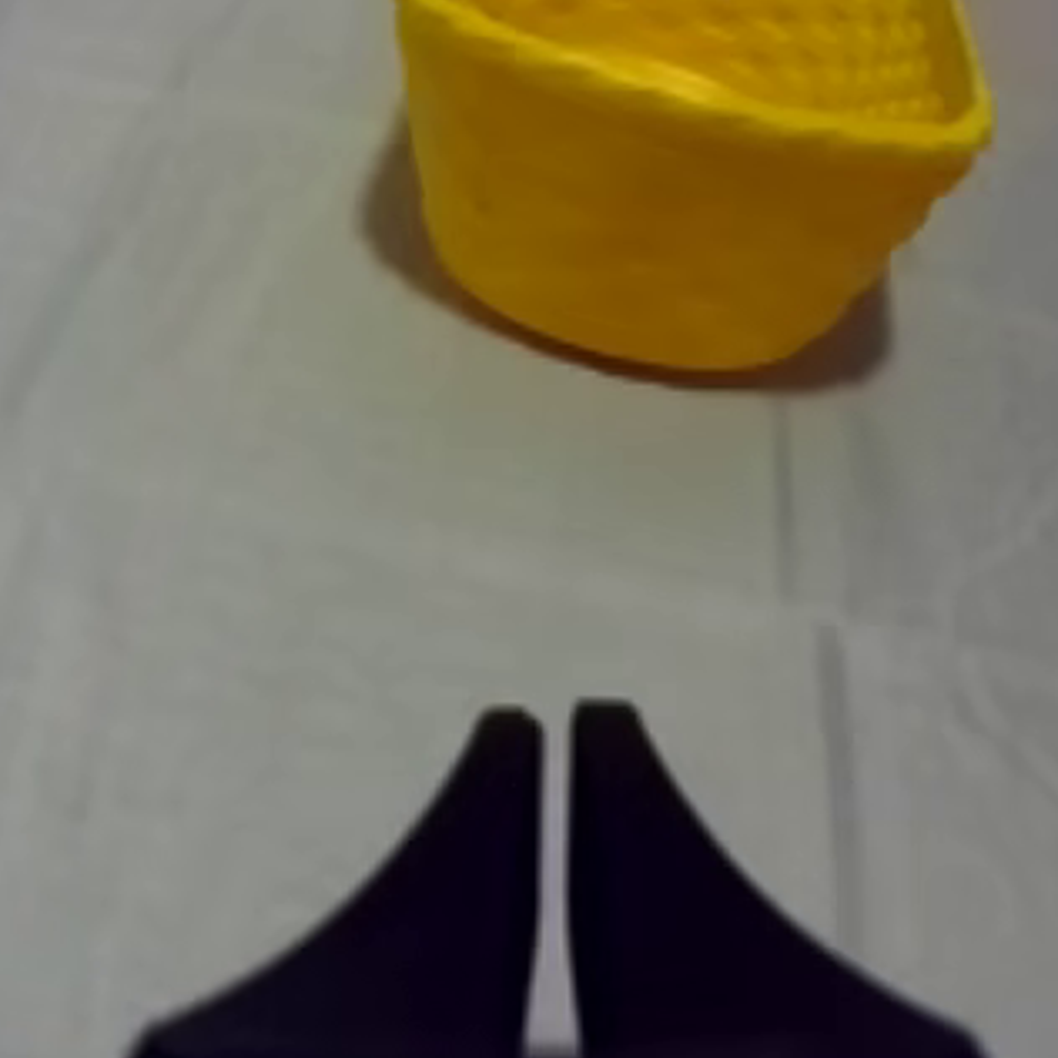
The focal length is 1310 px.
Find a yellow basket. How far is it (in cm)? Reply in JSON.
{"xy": [698, 102], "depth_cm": 31.7}
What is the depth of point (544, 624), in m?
0.333
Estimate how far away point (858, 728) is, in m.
0.337
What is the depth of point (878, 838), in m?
0.315
